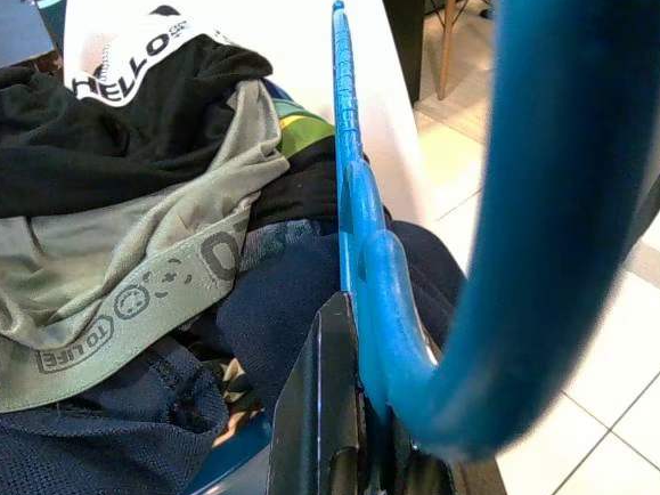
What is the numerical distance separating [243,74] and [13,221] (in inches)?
5.63

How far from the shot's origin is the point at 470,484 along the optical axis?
6.2 centimetres

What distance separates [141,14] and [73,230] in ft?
0.764

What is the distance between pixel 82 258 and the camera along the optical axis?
0.214 m

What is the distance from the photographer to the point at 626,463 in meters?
0.762

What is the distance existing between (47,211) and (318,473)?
0.218 metres

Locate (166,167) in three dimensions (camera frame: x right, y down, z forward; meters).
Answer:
(-0.085, -0.042, 0.236)

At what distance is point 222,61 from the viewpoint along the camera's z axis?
0.853ft

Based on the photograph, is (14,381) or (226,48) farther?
(226,48)

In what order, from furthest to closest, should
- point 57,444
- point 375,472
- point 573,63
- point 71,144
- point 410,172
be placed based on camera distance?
point 410,172
point 71,144
point 57,444
point 375,472
point 573,63

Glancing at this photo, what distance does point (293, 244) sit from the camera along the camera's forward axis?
0.208 metres

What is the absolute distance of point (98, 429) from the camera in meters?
0.145

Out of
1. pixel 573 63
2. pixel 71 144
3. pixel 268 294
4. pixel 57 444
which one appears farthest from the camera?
pixel 71 144

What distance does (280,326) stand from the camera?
17.5cm

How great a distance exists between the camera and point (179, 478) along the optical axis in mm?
150

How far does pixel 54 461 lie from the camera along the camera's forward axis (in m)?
0.136

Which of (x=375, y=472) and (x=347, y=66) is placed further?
(x=347, y=66)

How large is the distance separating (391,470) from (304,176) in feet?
0.633

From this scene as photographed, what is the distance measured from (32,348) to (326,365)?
0.136 m

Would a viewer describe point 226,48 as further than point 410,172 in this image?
No

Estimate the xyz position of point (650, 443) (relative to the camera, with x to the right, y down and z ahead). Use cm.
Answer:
(54.0, 33.0, 77.7)

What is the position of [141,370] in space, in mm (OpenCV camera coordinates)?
(-69, 45, 166)
